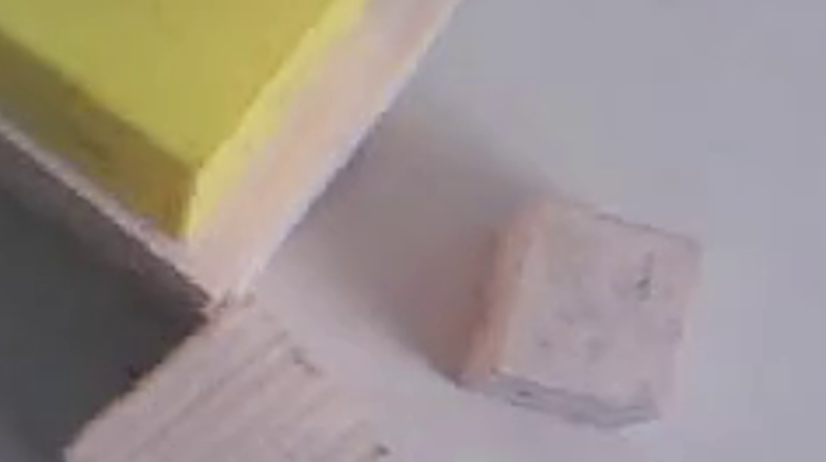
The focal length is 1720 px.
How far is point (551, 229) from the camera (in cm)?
36.9
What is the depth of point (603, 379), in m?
0.37
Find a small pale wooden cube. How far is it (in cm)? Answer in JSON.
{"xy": [575, 344], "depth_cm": 36.6}
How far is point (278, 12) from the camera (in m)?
0.27
